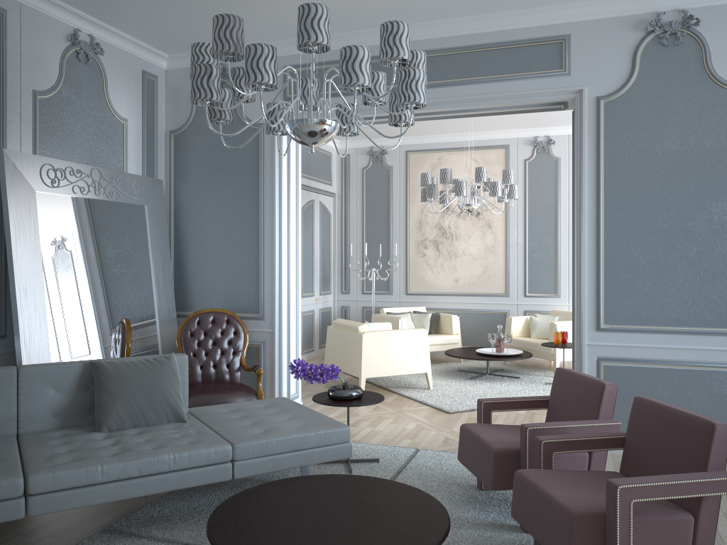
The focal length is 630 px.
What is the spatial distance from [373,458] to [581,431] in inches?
51.9

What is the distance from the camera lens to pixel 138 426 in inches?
119

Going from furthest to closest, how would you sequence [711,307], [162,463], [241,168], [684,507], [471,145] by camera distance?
[471,145] > [241,168] > [711,307] > [162,463] > [684,507]

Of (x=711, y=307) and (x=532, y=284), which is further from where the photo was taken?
(x=532, y=284)

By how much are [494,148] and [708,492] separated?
19.8ft

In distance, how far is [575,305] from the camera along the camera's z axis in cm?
393

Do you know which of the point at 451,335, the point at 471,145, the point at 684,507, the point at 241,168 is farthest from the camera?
the point at 471,145

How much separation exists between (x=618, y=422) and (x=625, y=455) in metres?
0.27

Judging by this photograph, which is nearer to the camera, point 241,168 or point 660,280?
point 660,280

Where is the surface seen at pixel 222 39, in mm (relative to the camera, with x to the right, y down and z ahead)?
(-505, -797, 2258)

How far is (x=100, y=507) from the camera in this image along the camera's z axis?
9.83 ft

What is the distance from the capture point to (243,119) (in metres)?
4.67

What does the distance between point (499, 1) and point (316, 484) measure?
9.69 ft

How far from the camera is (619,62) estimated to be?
3.83m

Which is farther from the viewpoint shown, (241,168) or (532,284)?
(532,284)

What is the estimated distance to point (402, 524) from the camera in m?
2.23

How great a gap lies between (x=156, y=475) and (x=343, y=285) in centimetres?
577

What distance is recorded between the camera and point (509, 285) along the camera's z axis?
7617 millimetres

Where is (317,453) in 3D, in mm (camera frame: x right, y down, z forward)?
(-215, 901, 2958)

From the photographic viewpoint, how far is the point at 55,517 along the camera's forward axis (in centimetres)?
287

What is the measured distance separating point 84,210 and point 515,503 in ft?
10.2

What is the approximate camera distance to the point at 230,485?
325cm

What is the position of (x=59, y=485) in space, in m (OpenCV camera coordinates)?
(-1.15, 0.85, 2.39)
